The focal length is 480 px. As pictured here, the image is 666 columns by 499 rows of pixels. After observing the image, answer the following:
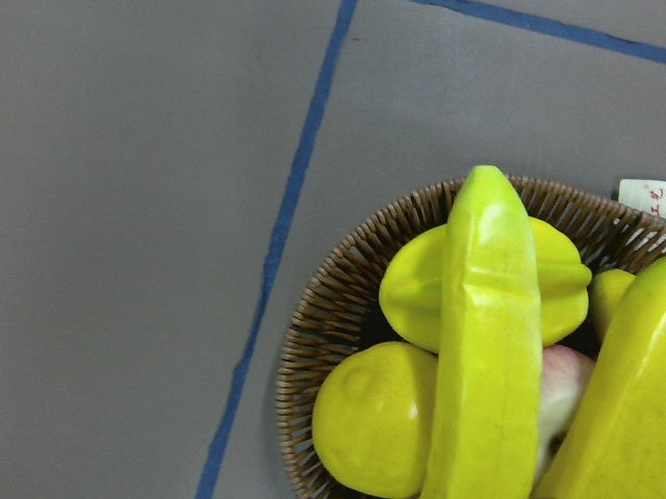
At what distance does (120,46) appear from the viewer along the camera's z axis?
311mm

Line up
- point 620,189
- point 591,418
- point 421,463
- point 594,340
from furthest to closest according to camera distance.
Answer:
point 620,189 > point 594,340 > point 421,463 > point 591,418

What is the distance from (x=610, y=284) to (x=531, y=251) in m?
0.078

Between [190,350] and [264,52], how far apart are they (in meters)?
0.195

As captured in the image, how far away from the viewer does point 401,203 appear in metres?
0.252

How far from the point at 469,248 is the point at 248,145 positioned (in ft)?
0.558

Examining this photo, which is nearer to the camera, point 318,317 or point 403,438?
point 403,438

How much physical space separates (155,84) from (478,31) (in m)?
0.208

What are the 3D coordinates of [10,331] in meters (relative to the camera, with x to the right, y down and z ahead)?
(-0.206, 0.053, 0.305)

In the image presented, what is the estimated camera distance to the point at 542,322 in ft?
0.759

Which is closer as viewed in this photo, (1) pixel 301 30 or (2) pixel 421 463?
(2) pixel 421 463

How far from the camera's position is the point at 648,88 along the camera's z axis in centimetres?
29.9

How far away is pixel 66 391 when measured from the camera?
0.302m

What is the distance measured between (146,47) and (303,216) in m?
0.151

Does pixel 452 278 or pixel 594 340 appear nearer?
pixel 452 278

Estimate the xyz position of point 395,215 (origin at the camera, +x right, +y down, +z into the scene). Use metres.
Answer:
(0.033, -0.017, 0.254)

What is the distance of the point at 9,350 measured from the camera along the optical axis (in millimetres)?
304

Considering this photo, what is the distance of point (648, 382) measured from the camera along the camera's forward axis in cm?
18.4

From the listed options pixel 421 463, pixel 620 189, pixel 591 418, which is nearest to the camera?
pixel 591 418

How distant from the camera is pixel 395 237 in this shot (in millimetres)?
266

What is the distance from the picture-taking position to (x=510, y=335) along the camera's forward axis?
18.6 cm

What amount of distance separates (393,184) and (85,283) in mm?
204

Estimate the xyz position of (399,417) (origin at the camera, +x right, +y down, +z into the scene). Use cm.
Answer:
(2.9, 7.6, 21.4)
